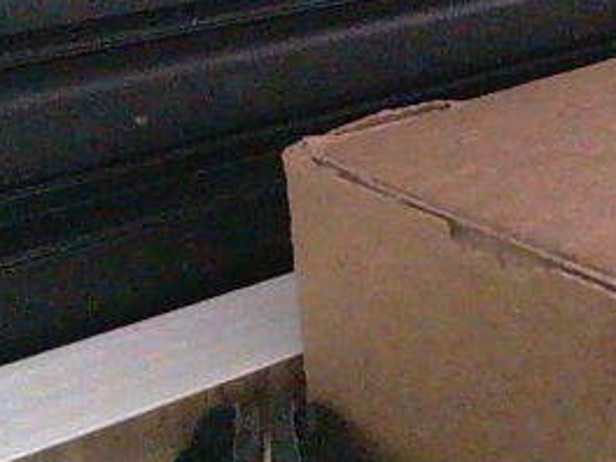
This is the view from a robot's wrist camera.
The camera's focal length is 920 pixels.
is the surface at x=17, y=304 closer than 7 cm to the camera No.
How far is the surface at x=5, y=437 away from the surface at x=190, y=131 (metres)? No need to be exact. 0.04 m.
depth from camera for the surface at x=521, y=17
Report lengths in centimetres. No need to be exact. 13 cm.
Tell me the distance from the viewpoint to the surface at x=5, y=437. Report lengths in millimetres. 88 mm.
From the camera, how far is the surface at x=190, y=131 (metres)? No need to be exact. 0.11 m.
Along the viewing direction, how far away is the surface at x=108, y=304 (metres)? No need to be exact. 0.10 m.
